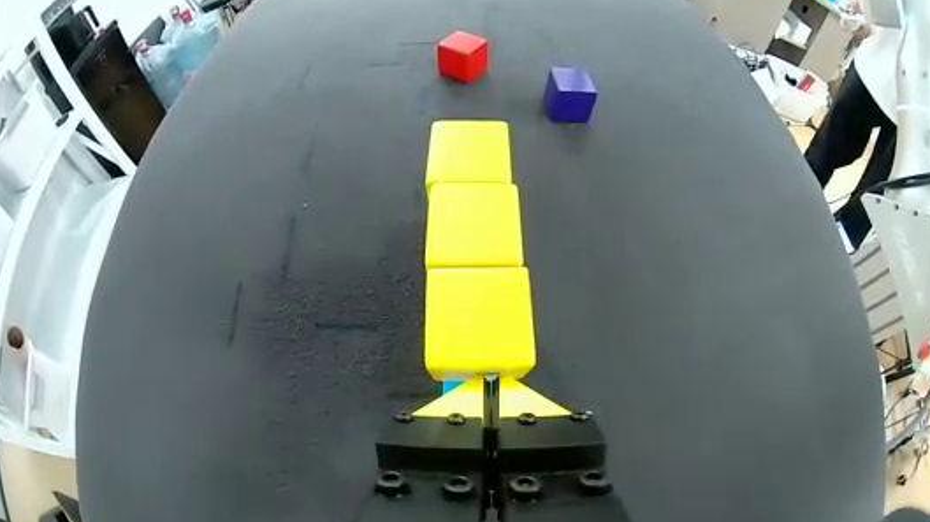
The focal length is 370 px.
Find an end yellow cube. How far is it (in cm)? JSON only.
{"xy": [470, 152], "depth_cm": 13.3}
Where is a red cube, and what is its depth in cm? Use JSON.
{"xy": [463, 53], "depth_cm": 26.4}
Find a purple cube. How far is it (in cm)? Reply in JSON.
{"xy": [572, 94], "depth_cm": 24.8}
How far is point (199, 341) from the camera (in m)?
0.17
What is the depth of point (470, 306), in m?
0.10
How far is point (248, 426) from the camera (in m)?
0.15
